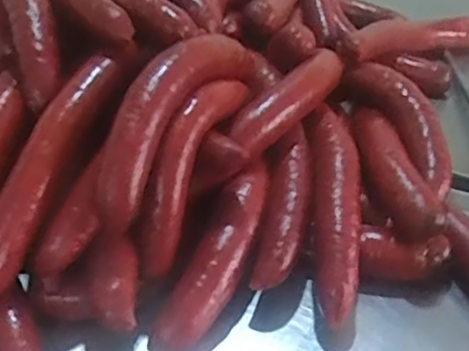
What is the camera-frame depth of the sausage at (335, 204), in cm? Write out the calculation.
Edges: (326, 104), (338, 330)
Physical size parallel to the image plane ≈ 18.7 cm
Size in the image = √((338 - 326)² + (330 - 104)²) = 226 px
Focal length ≈ 650 px
Distance from the camera = focal length × physical size / size in the image = 650 × 18.7 / 226 = 53.8 cm
